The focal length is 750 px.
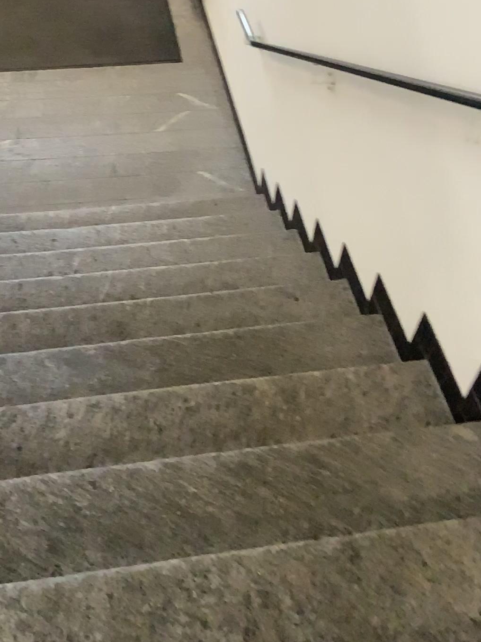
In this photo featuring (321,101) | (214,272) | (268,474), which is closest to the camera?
(268,474)

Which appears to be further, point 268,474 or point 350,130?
point 350,130

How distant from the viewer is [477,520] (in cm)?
163

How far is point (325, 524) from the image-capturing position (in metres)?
1.73

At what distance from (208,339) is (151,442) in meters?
0.61

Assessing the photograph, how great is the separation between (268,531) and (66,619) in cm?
48

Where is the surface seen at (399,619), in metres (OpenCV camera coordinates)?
(0.30, 0.56, 1.48)

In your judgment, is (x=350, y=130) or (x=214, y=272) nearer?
(x=350, y=130)

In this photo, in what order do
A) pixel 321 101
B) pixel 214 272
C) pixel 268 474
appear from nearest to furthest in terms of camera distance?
pixel 268 474 < pixel 321 101 < pixel 214 272

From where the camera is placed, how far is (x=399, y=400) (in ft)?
6.93

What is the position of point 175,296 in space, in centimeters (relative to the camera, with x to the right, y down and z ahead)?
(-25, -9, 288)

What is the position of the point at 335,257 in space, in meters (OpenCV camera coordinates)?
(0.36, -0.24, 2.87)

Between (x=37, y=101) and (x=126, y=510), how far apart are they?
12.0 feet

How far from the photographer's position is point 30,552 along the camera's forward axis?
5.38 feet

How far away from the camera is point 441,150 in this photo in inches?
77.0

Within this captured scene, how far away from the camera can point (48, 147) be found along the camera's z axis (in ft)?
14.6

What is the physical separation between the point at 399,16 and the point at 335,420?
44.9 inches

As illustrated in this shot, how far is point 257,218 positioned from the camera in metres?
3.81

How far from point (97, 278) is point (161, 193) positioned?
1245mm

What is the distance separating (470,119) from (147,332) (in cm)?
129

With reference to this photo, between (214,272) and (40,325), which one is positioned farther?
(214,272)

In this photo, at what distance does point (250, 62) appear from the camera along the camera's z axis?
3.78 metres

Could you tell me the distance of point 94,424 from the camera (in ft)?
6.75
